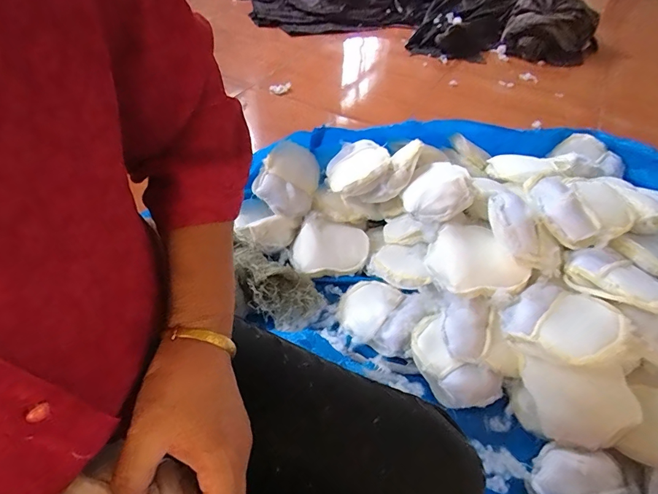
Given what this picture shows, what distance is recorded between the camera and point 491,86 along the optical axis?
1.718m

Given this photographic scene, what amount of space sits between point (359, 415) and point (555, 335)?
1.480 feet

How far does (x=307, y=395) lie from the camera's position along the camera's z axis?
1.106 ft

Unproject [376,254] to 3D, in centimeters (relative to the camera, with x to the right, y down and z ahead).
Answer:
(10.7, 1.7, 90.5)

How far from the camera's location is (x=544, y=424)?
667mm

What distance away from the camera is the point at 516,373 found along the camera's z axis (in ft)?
2.330

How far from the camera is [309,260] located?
92.2 cm

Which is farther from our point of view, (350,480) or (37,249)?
(350,480)

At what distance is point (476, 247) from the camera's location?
743 millimetres

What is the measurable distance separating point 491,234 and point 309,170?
1.451 ft

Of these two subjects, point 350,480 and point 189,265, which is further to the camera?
point 350,480

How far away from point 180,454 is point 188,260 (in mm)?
118

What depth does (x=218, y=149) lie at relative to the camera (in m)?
0.296

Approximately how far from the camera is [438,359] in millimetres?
726

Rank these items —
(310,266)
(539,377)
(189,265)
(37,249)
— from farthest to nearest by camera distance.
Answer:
(310,266), (539,377), (189,265), (37,249)

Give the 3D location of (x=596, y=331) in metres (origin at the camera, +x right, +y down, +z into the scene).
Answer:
(0.418, 0.132, 0.627)

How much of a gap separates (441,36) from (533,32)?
0.453 metres

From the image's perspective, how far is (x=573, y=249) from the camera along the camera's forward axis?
0.736 m

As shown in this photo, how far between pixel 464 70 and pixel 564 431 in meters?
1.597

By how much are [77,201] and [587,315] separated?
2.377 feet

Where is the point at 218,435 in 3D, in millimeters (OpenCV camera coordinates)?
(-66, 112, 238)

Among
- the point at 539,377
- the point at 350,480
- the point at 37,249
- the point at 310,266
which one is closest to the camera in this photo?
the point at 37,249

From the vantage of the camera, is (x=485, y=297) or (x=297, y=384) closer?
(x=297, y=384)
